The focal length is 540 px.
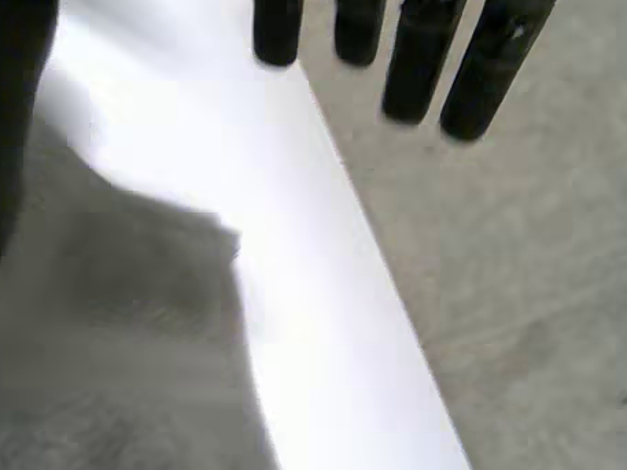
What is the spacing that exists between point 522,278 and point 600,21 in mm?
273

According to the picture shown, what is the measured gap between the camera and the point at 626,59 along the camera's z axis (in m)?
0.552

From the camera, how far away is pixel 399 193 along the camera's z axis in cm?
64.5

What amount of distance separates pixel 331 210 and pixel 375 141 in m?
0.140

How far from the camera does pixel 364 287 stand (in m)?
0.552

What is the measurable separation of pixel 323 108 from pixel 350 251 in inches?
9.51

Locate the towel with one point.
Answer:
(87, 439)

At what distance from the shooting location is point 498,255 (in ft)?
1.897

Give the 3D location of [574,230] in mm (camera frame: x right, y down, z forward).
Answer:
(251, -4, 548)

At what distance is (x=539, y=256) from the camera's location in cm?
55.9

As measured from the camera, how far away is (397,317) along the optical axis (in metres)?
0.583

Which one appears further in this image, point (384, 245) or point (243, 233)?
point (384, 245)

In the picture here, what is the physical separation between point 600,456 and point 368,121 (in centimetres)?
42.7

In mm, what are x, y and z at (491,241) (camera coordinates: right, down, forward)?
(185, 7, 584)

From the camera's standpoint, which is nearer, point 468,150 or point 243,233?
point 243,233

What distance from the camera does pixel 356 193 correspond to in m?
0.671

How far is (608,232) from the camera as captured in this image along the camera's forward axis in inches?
20.99

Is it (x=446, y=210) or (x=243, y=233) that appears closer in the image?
(x=243, y=233)
